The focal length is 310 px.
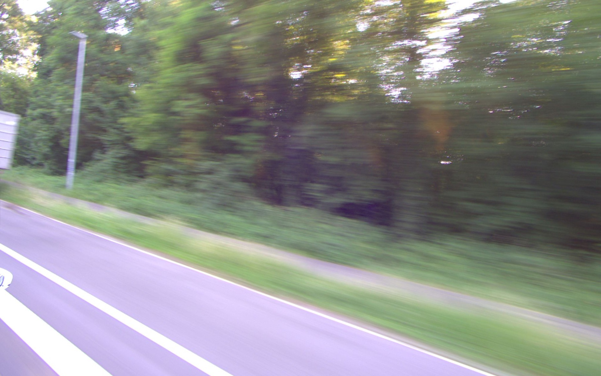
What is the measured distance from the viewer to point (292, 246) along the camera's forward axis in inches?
372

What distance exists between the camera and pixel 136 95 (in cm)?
1458

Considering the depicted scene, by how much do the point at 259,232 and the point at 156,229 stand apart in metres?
3.21

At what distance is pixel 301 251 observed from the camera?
29.9ft

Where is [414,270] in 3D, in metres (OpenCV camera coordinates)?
(2.95, 1.88, 8.11)

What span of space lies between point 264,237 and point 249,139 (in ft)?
14.4

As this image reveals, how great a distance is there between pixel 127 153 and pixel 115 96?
11.2 feet

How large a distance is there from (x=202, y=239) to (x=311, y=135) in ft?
17.5

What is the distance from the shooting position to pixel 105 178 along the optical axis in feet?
59.4

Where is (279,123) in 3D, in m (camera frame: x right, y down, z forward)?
(-1.04, -3.22, 14.26)

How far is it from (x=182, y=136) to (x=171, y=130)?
1958mm

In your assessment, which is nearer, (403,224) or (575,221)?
(403,224)

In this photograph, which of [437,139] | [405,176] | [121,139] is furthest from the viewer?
[121,139]

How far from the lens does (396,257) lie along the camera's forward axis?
8.59 m

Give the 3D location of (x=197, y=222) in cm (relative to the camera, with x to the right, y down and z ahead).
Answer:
(-379, 90, 1118)

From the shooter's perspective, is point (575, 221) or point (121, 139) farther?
point (121, 139)

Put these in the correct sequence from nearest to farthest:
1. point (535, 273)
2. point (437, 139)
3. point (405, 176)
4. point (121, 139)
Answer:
point (535, 273)
point (405, 176)
point (437, 139)
point (121, 139)

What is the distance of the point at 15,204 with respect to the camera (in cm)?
1077

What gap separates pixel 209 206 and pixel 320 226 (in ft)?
15.0

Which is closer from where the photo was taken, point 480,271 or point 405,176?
point 480,271

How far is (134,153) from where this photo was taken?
65.0 feet

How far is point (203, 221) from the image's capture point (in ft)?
36.5

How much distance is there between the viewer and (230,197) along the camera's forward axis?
12325mm
